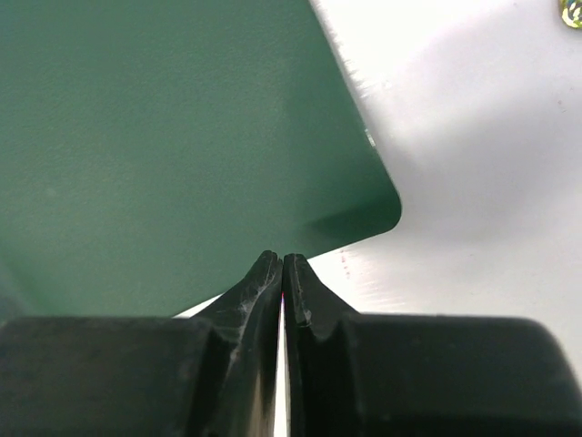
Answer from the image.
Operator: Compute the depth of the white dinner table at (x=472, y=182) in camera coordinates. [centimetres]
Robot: Around 15.0 cm.
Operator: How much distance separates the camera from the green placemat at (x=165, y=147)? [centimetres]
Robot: 18.2 cm from the camera.
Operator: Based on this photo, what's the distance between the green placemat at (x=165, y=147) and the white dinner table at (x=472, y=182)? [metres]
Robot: It's about 0.146 m.
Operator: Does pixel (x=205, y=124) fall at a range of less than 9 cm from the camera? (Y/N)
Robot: N
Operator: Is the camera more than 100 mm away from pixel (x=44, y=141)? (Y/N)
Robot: Y
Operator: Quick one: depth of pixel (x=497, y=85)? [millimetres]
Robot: Approximately 135 mm.
